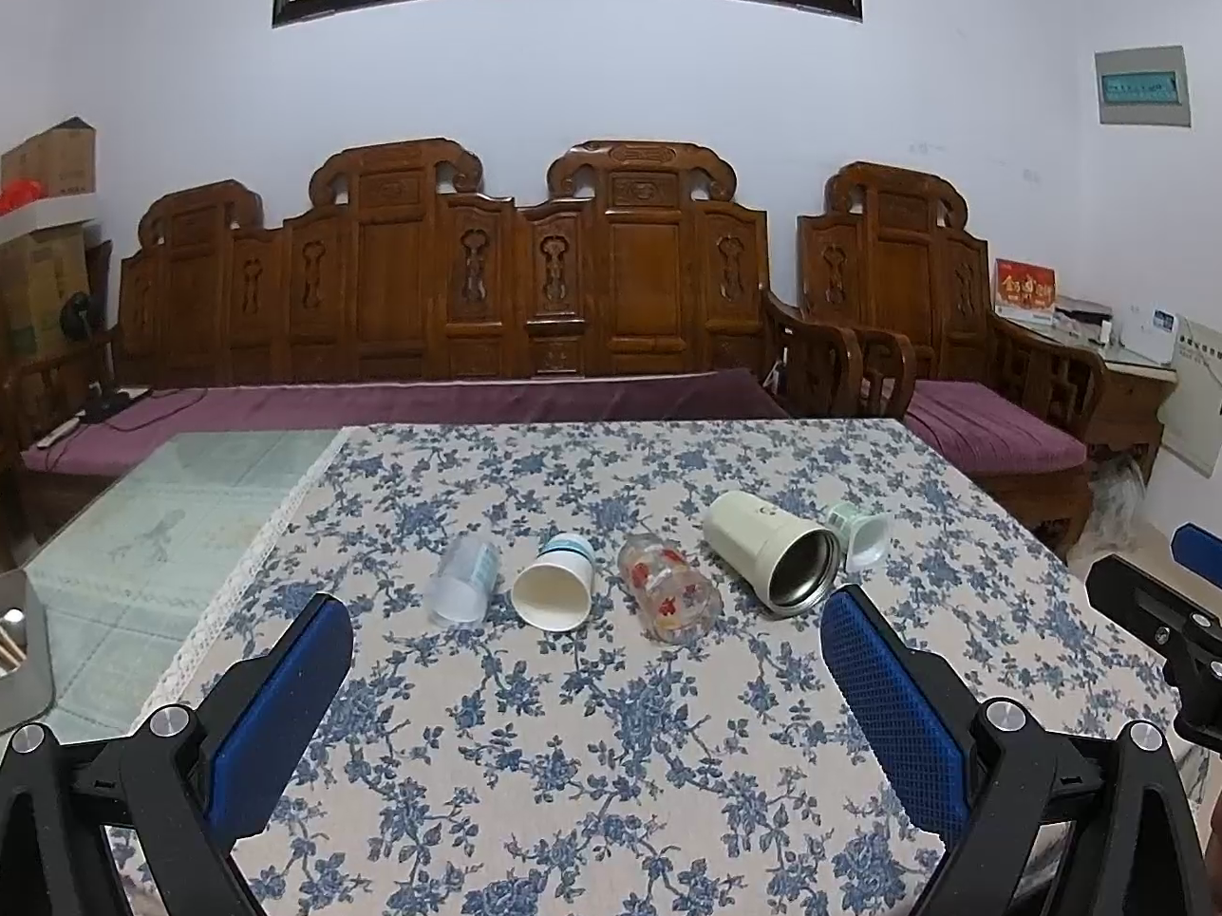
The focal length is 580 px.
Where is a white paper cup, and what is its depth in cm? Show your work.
Position in the image: (550, 597)
Endpoints: (517, 576), (592, 586)
Size in the image = √((592 − 517)² + (586 − 576)²) = 76 px
True size ≈ 6.7 cm
Depth = focal length × true size ÷ size in the image = 580 × 6.7 ÷ 76 = 51.1 cm
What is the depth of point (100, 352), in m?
1.448
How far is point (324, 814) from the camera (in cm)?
30.6
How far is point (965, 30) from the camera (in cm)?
131.8
